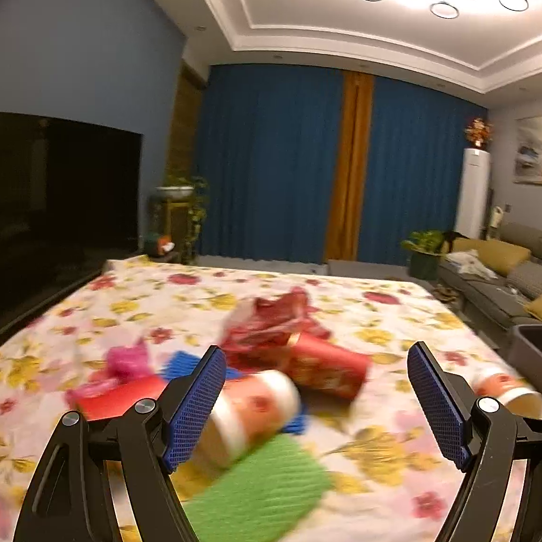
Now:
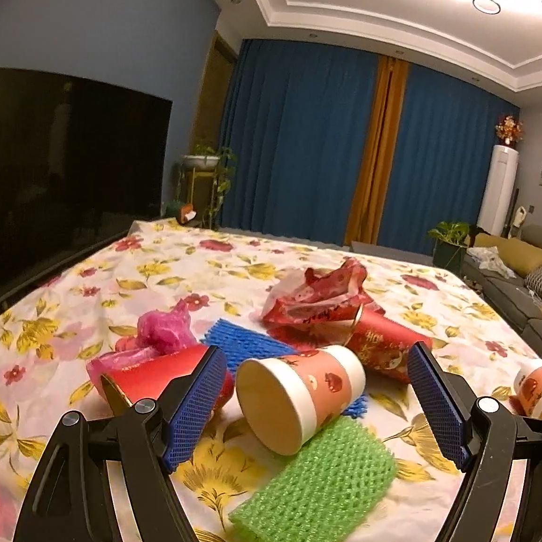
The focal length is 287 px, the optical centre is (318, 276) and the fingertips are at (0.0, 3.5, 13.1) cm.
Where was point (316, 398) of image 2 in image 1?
[245, 419]
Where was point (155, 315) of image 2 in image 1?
[118, 350]
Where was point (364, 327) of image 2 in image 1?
[298, 351]
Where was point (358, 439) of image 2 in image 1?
[290, 454]
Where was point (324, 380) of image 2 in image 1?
[252, 402]
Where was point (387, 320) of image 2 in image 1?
[324, 343]
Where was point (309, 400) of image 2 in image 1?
[236, 420]
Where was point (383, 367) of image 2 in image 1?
[321, 387]
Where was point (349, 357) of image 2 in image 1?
[281, 380]
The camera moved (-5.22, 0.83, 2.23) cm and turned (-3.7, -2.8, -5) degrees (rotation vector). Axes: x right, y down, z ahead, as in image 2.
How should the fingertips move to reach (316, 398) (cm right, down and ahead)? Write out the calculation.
Same point in image 1: (245, 419)
Lens distortion: too large to triangulate
Depth by eye ≈ 16.8 cm
Right of the camera ≈ -0.1 cm
Down from the camera ≈ 7.7 cm
Offset = (right, down, depth) − fingertips = (-0.1, 7.7, 16.8) − (0.0, 3.5, 13.1) = (-0.1, 4.2, 3.7) cm
Between the fingers? no
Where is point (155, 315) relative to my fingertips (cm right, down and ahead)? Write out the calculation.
Same point in image 1: (118, 350)
Lens distortion: too large to triangulate
Depth by eye ≈ 21.9 cm
Right of the camera ≈ -14.2 cm
Down from the camera ≈ 3.4 cm
Offset = (right, down, depth) − fingertips = (-14.2, 3.4, 21.9) − (0.0, 3.5, 13.1) = (-14.2, -0.1, 8.8) cm
Between the fingers? no
